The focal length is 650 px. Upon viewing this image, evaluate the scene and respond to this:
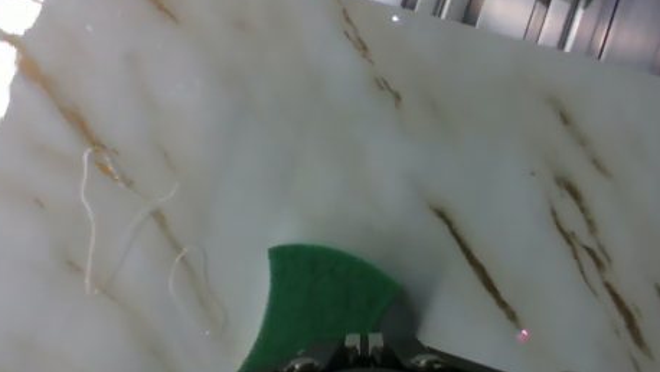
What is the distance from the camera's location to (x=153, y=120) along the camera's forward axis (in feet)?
1.389

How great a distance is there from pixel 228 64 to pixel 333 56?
67 millimetres

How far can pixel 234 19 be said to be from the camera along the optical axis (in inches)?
16.49

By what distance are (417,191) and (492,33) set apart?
109mm

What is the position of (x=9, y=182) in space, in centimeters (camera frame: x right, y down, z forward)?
(-20.4, -0.3, 43.5)

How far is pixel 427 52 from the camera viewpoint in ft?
1.324

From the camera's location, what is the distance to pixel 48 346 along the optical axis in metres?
0.428

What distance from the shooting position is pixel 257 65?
416 mm

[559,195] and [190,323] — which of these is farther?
[190,323]

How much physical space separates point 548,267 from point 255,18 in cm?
24.1

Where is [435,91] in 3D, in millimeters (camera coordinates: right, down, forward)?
(66, -59, 402)

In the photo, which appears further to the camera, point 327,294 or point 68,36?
point 68,36

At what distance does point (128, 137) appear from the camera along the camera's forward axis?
42.5cm

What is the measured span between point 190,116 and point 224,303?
0.394 ft

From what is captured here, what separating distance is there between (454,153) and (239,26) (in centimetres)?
15.9

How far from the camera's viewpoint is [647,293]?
384mm

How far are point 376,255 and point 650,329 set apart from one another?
0.170 m

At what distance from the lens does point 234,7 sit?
0.419 m

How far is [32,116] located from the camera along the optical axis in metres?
0.433

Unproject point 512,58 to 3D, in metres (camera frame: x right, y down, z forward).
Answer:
(0.113, -0.079, 0.397)
